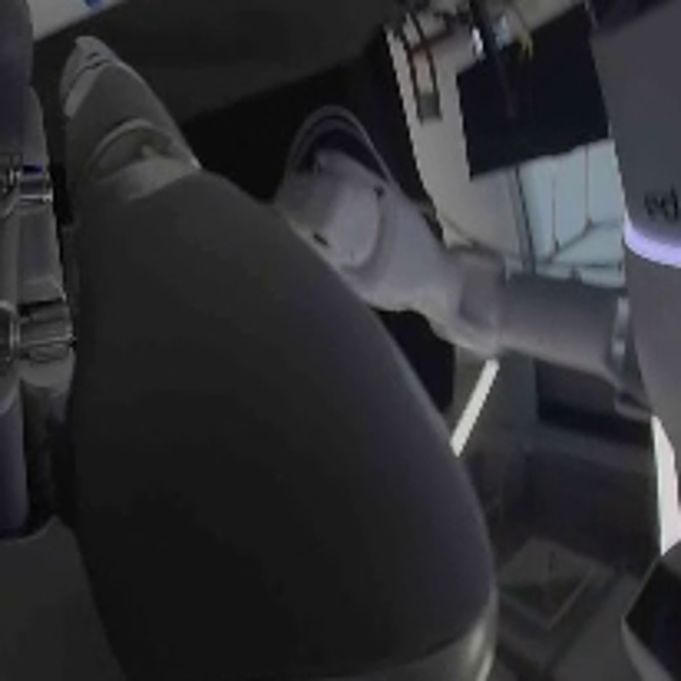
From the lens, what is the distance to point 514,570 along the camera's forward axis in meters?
2.94

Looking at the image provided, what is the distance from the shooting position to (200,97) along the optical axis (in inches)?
24.45

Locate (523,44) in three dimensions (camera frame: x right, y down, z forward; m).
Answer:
(0.629, -0.688, 1.272)

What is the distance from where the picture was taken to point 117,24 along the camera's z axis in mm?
319

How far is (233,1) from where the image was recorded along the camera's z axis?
14.86 inches

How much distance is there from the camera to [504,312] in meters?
0.71

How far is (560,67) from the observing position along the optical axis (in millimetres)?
1189

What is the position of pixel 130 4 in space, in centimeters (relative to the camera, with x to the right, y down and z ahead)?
(-16.6, -23.0, 29.9)

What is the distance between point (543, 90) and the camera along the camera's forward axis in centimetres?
125.9

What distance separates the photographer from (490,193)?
10.625 ft

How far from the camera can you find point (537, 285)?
0.67 m
